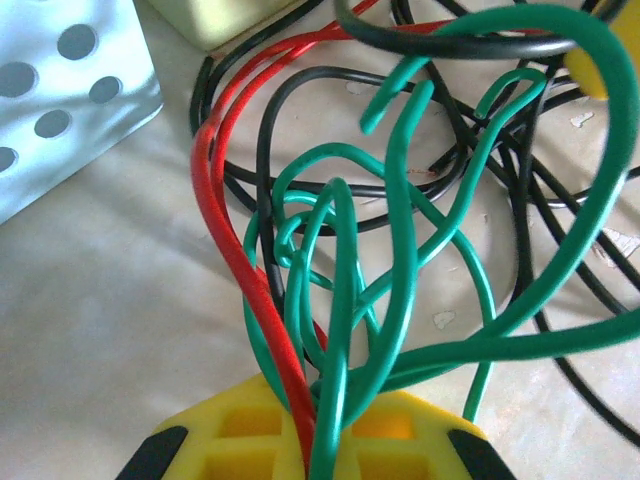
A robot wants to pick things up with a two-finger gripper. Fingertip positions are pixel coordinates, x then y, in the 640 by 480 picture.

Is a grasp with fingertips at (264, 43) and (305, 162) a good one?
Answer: Yes

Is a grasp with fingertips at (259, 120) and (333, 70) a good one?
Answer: No

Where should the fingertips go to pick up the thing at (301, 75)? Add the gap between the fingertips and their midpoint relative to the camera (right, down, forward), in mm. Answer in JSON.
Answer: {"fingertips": [[264, 64], [332, 125]], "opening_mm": 32, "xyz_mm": [-5, -48, 126]}

